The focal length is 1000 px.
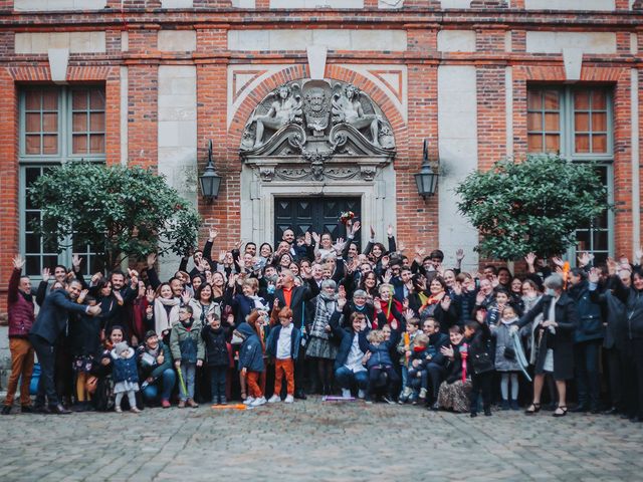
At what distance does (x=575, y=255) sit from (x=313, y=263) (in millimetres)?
6093

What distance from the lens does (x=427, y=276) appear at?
15461 mm

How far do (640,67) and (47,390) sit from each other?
40.4 ft

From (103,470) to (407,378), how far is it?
18.1 feet

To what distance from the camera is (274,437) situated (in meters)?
11.1

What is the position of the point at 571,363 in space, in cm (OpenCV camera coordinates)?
(325, 159, 1298)

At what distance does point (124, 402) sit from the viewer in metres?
13.5

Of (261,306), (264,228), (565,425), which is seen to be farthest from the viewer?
(264,228)

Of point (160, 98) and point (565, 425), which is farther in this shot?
point (160, 98)

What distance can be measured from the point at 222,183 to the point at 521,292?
6.40m

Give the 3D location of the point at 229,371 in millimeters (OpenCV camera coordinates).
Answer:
(-1305, 1848, 14156)

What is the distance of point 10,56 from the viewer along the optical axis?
1844cm

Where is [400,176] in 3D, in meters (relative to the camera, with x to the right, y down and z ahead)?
(1.45, -1.19, 18.33)

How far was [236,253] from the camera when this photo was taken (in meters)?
16.3

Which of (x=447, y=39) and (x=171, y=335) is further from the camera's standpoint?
(x=447, y=39)

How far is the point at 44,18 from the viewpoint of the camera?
60.2ft

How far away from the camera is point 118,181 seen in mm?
15852

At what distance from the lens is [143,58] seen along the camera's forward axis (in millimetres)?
18344

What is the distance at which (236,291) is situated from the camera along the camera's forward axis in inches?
581

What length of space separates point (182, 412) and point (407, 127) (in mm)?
7638

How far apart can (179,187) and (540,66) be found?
7074mm

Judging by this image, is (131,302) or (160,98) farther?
(160,98)

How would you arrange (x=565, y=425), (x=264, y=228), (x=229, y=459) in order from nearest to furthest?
(x=229, y=459)
(x=565, y=425)
(x=264, y=228)
